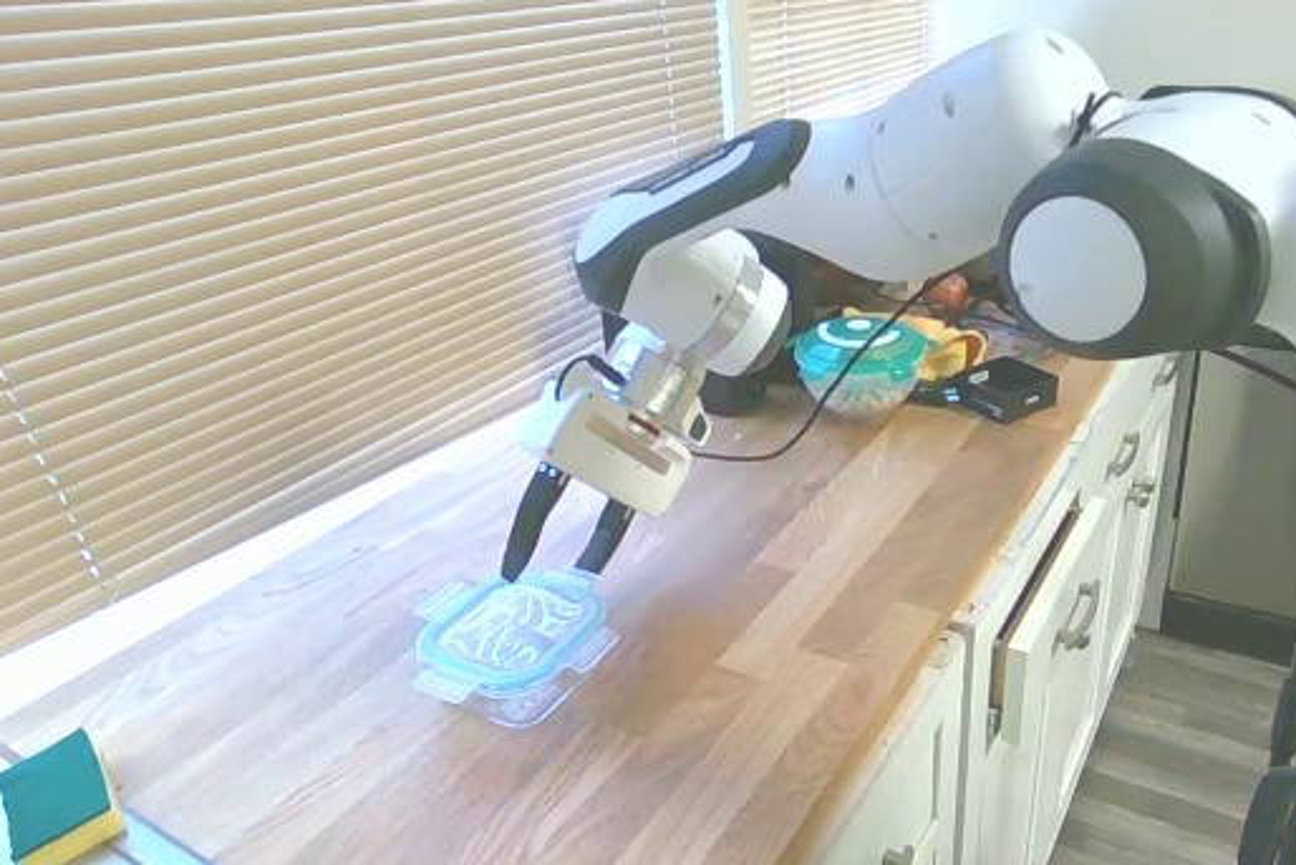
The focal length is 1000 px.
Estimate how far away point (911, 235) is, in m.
0.59
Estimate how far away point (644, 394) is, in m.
0.84
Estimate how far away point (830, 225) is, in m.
0.62
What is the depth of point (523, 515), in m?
0.83
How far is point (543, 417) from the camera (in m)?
0.79
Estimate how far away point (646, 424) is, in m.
0.86
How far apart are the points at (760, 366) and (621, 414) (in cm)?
13.0
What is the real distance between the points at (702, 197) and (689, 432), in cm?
28.8
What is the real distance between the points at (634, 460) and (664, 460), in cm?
4.7
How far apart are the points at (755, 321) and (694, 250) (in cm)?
7.2
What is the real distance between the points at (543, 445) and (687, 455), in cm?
18.0
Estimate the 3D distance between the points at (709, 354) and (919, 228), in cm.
24.5
